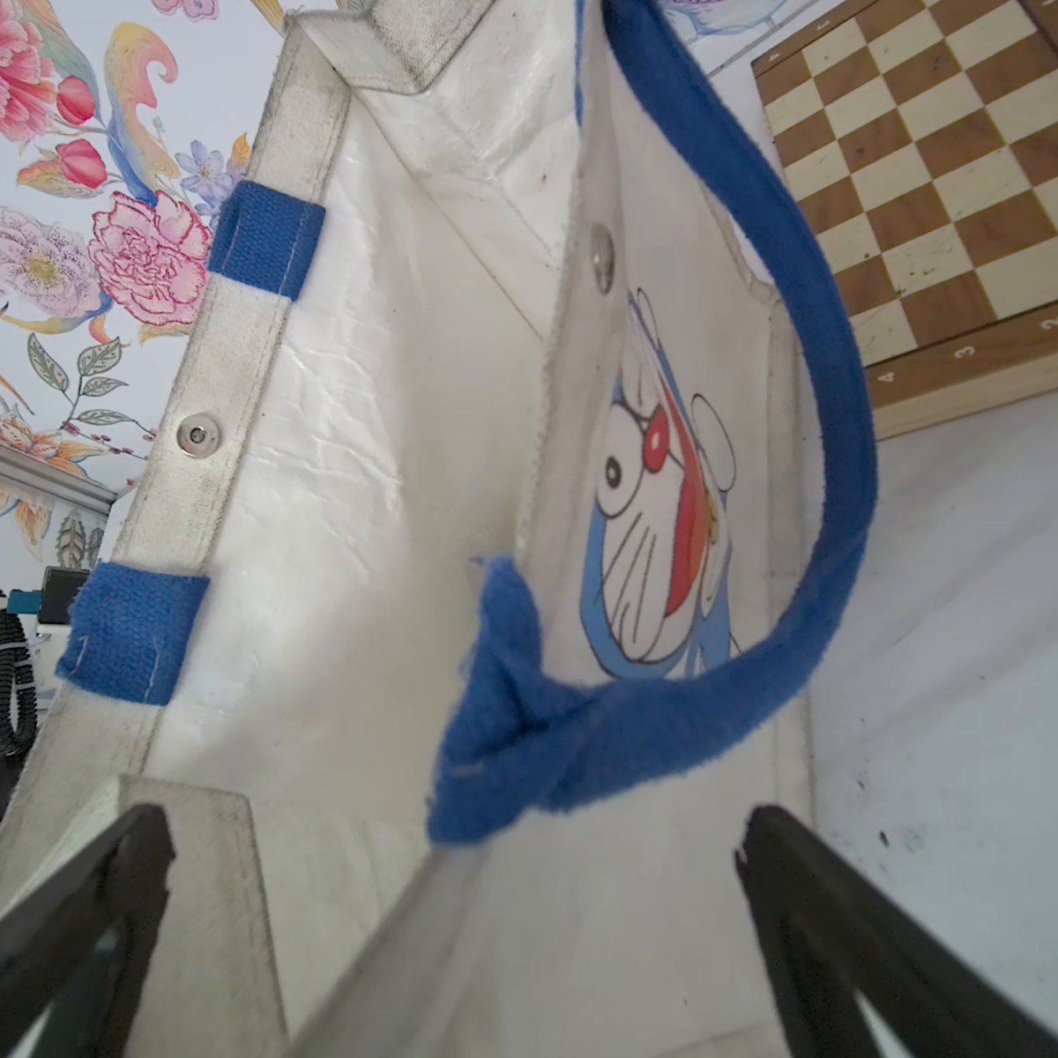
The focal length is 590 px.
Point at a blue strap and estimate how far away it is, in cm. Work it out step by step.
Pixel: (269, 226)
Opposite edges: (248, 285), (280, 192)
Size in the image = √((280 − 248)² + (285 − 192)²) = 98 px
Actual size ≈ 3.6 cm
Distance = focal length × actual size ÷ size in the image = 590 × 3.6 ÷ 98 = 21.7 cm
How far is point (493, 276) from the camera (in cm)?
29.2
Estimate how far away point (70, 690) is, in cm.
18.3
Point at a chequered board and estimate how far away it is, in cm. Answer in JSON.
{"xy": [979, 204], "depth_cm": 24.7}
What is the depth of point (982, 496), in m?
0.238
